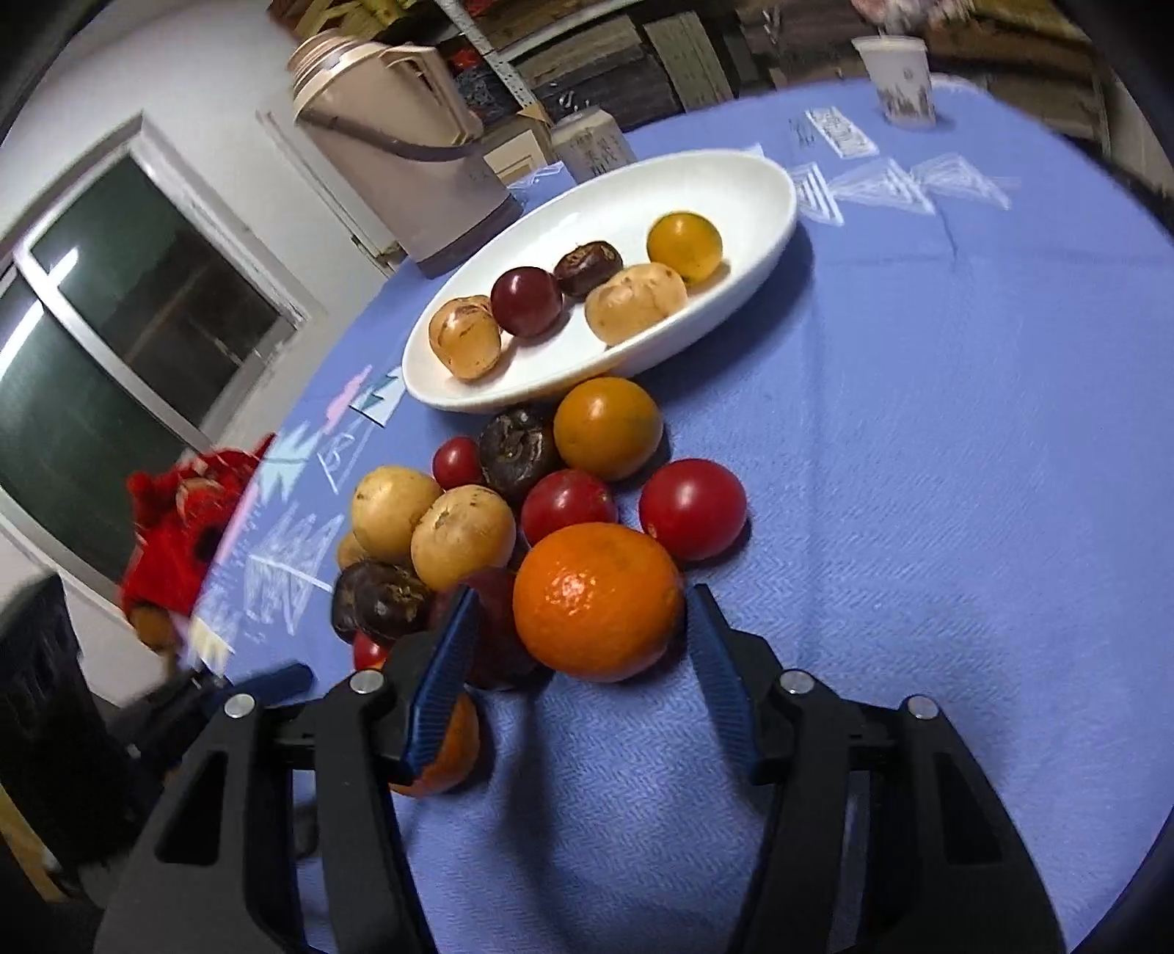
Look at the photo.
Sliding the white oval dish located at 743,194 over to the orange located at 596,591 would move it in the image in this vertical direction: down.
In terms of distance from the viewer, the white oval dish located at 743,194 is, compared with the red cloth located at 210,498, closer.
the depth move for the orange located at 596,591 to reach the red cloth located at 210,498, relative to the camera, is farther
Moving the red cloth located at 210,498 over to the orange located at 596,591 requires a horizontal shift in the frame to the right.
Toward the white oval dish located at 743,194, the red cloth located at 210,498 must move in the image in this vertical direction: up.
Horizontal move in the image needed to bring the white oval dish located at 743,194 to the red cloth located at 210,498: left.
